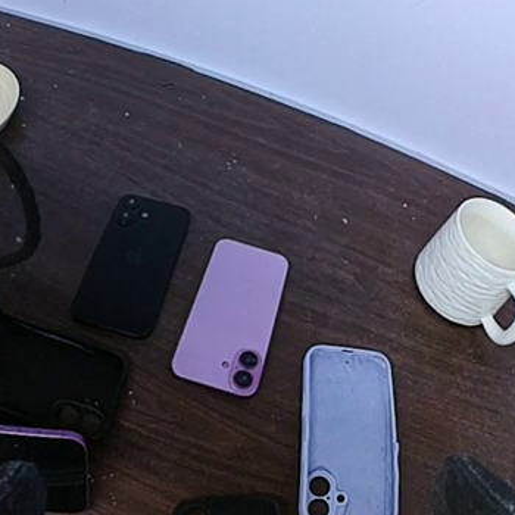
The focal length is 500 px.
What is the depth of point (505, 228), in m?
0.440
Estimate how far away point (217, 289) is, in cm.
42.9
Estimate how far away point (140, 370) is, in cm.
37.5
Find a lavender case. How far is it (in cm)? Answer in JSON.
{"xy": [349, 436], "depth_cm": 35.8}
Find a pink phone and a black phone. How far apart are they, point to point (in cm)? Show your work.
Pink phone: at (231, 317), depth ≈ 41.2 cm
Black phone: at (133, 265), depth ≈ 43.2 cm
Gap across the image ≈ 9.6 cm
Depth gap = 43.2 − 41.2 = 2.0 cm
Straight-line distance = √(gap across the image² + depth gap²) = √(9.6² + 2.0²) = 9.8 cm
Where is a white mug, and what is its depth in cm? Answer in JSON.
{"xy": [474, 265], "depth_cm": 40.0}
